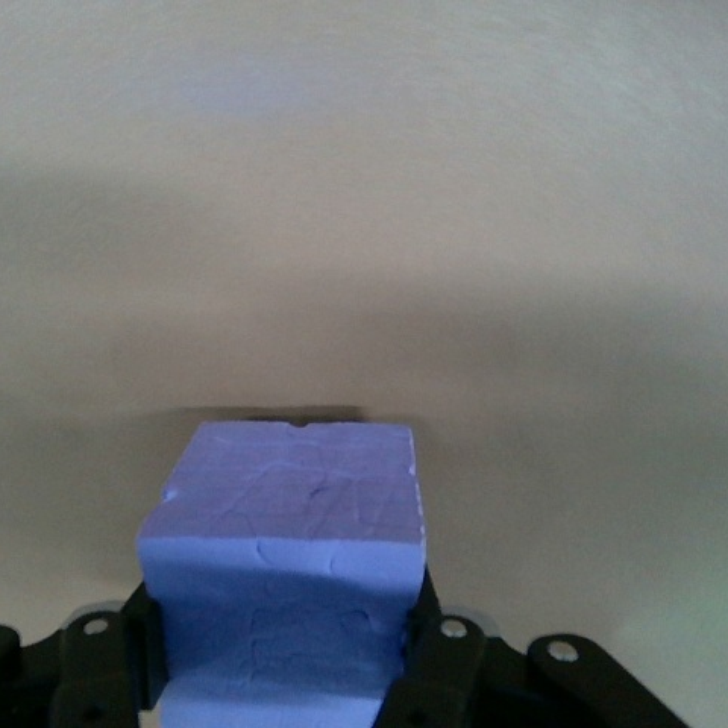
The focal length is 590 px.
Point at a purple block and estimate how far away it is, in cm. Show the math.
Position in the image: (281, 546)
Edges: (144, 574), (422, 574)
Apparent size = 422 - 144 = 278 px
True size ≈ 5.7 cm
Distance = focal length · true size / apparent size = 590 · 5.7 / 278 = 12.1 cm
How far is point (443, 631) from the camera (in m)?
0.11
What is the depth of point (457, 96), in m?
0.15
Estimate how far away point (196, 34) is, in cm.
14.4
